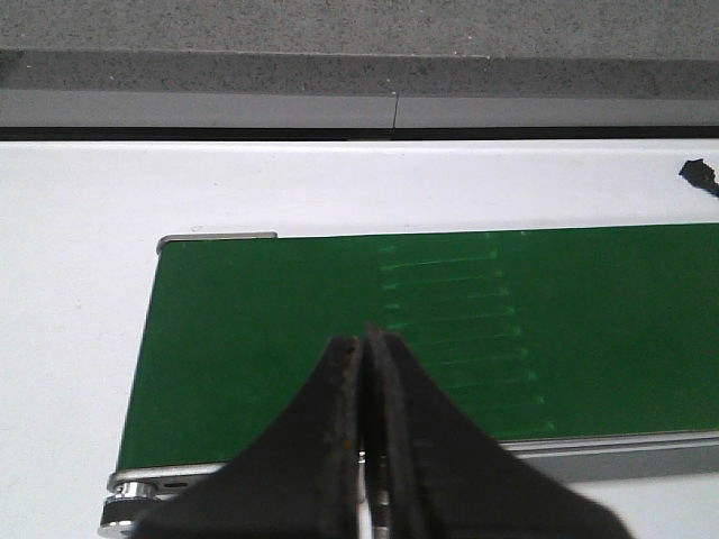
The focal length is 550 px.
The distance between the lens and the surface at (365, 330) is 30.3 cm.
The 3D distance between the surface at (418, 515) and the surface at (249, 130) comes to 51.9 cm.
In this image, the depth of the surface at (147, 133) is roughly 54.1 cm.
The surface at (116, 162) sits 51.7 cm from the camera.
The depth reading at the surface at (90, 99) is 50.6 cm.
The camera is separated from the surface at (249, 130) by 54.8 cm.
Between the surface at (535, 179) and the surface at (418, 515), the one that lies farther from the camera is the surface at (535, 179).
